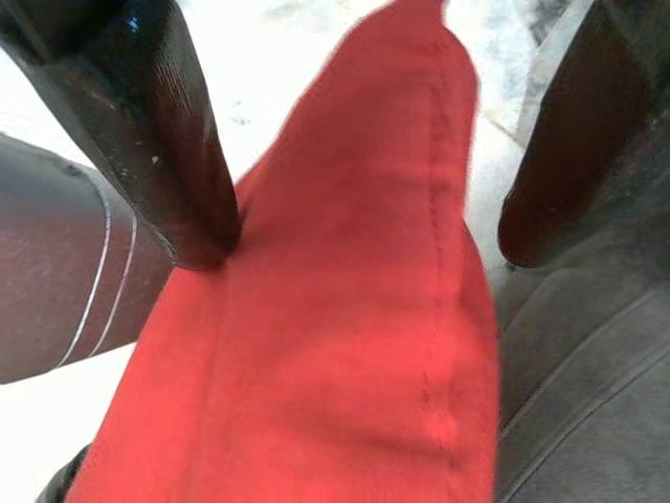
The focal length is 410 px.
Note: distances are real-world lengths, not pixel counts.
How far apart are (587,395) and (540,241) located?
304 mm

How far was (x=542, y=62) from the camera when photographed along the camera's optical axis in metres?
0.687

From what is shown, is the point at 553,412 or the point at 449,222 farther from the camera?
the point at 553,412

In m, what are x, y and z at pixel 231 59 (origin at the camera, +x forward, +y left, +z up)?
(0.652, 0.168, 0.314)

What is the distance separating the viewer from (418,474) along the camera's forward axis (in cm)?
5.9

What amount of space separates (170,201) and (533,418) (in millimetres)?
371

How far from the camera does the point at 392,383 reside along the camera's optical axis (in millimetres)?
65

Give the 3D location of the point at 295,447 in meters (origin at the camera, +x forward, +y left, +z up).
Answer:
(0.063, 0.006, -0.029)

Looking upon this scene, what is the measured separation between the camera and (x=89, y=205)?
0.140 m

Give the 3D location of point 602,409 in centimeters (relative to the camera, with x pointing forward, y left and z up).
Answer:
(30.7, -19.9, -11.5)

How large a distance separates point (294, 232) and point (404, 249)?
0.023 meters

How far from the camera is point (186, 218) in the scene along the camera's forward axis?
0.237 feet

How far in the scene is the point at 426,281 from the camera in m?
0.071

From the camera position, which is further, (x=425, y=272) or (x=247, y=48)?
(x=247, y=48)

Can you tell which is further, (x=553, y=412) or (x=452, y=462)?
(x=553, y=412)

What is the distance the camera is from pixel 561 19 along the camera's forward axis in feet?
2.250

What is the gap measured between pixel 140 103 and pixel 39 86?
0.012 metres

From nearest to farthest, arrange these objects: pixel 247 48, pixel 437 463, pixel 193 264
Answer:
pixel 437 463 → pixel 193 264 → pixel 247 48

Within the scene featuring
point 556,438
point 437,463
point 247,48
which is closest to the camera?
point 437,463

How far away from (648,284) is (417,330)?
0.361 meters

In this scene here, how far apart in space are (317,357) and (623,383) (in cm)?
33.1

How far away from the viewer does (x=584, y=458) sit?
302 mm

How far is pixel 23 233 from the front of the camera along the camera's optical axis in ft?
0.409
